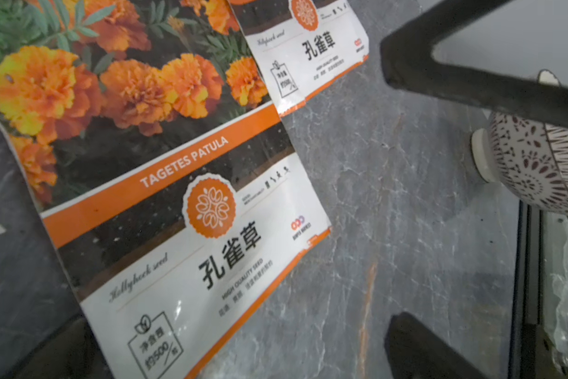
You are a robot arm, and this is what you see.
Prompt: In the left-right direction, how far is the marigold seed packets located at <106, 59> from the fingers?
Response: Probably 5.1 cm left.

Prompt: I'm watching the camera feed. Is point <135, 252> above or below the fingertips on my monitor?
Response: Point <135, 252> appears above the fingertips in the photo.

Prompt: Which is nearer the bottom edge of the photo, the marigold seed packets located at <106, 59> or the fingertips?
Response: The fingertips are nearer the bottom of the photo than the marigold seed packets located at <106, 59>.

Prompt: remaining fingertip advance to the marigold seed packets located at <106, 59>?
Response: Roughly 5.8 cm ahead of the tips.

